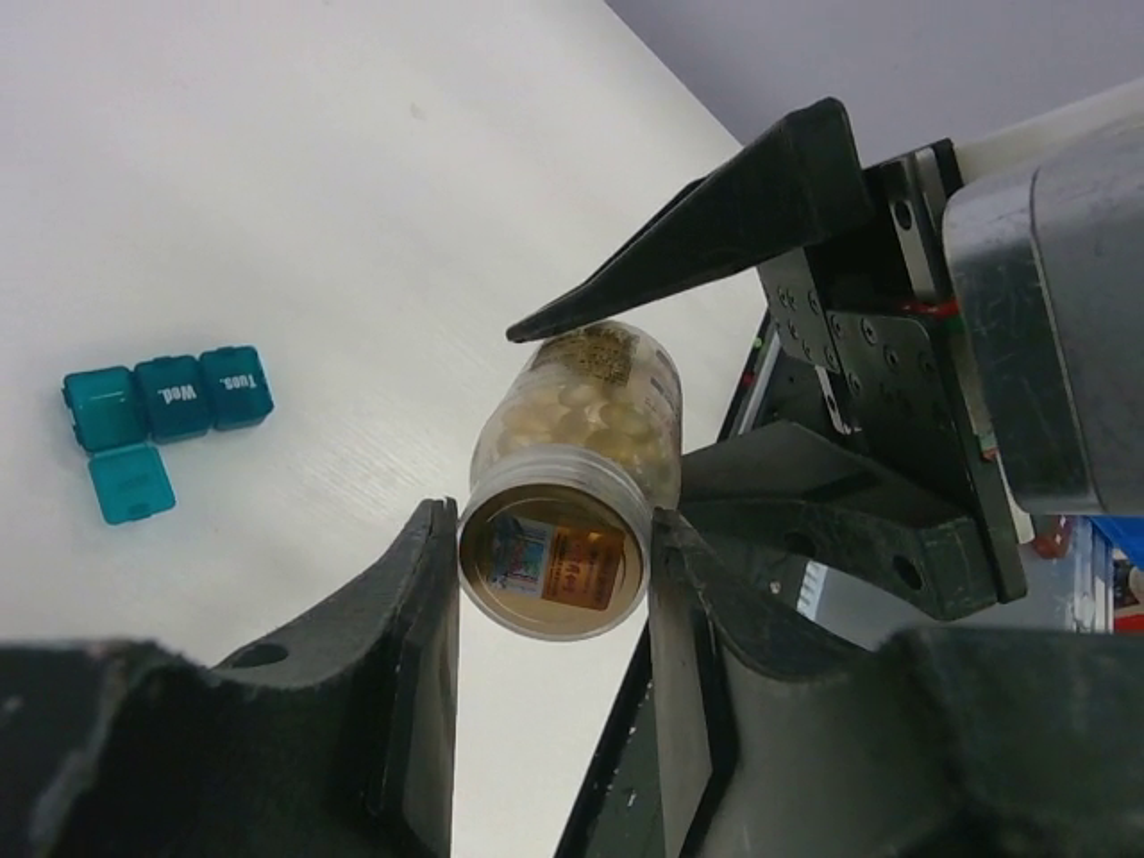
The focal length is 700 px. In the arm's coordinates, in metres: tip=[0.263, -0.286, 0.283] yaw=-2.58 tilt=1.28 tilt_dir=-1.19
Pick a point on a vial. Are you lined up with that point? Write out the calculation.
Vial: pixel (574, 469)
Going straight down, the gripper lands at: (557, 518)
Offset right in the picture ≈ -0.006 m (measured in the arm's xy plane; from this camera angle, the point appears right of the landing spot)
Offset up in the picture ≈ 0.005 m
Picture right, in the arm's axes = (cos(yaw), sin(yaw)) = (cos(-2.58), sin(-2.58)) = (-0.846, -0.533)
Picture up, in the arm's axes = (-sin(yaw), cos(yaw)) = (0.533, -0.846)
Move = offset right · picture right + offset up · picture up = -0.006 · (-0.846, -0.533) + 0.005 · (0.533, -0.846) = (0.008, -0.001) m
New position = tip + move = (0.263, -0.286) + (0.008, -0.001) = (0.271, -0.287) m
Length of the move = √(0.008² + (-0.001)²) = 0.008 m
Lined up (within 0.02 m)? 0.008 < 0.02, so yes
